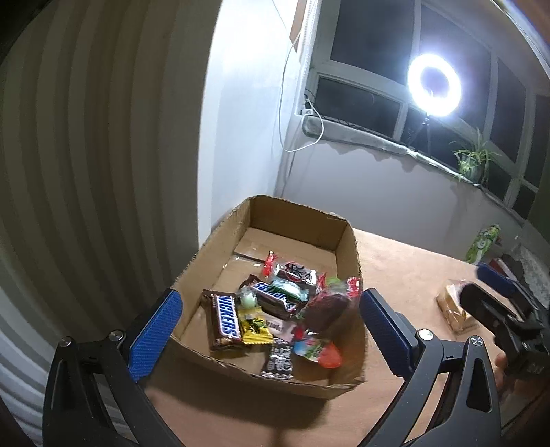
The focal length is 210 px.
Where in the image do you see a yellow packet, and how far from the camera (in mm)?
[254,327], 191 mm

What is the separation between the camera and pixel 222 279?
0.257 metres

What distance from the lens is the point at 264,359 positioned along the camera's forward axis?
175 mm

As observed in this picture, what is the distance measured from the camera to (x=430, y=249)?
0.820 meters

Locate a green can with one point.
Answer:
[485, 241]

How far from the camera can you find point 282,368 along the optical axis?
15.9 cm

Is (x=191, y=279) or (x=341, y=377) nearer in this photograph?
(x=341, y=377)

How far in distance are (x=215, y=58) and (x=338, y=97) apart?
58.02 inches

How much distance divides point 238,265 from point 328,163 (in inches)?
24.48

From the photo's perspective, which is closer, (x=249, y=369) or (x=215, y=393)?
(x=215, y=393)

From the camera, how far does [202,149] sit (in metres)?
0.157

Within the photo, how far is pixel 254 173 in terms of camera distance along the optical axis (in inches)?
16.23

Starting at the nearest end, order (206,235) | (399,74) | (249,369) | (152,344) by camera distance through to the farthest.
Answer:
(152,344)
(249,369)
(206,235)
(399,74)

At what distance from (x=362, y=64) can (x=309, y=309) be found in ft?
5.267

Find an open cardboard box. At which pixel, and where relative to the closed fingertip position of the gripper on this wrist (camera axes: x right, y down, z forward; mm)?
(212, 248), offset (-65, -13, 102)

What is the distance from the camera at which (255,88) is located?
255 millimetres

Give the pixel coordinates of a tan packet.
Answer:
(454, 309)

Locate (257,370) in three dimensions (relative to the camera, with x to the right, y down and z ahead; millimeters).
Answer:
(-12, 131, 163)

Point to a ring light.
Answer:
[433,84]

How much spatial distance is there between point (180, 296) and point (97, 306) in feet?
0.752

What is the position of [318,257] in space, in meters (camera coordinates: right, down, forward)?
(0.076, 0.044, 0.325)

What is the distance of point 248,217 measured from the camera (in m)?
0.340
